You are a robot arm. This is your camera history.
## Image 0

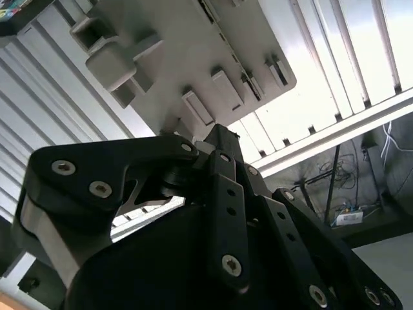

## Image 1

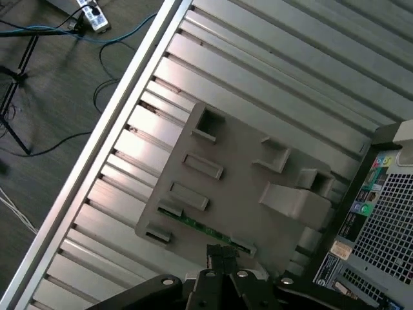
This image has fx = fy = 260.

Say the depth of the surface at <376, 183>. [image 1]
33.1 cm.
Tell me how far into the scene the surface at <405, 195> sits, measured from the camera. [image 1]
28.0 cm.
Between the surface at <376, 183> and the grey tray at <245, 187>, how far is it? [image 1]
16.9 cm.
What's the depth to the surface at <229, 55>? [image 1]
37.3 cm.
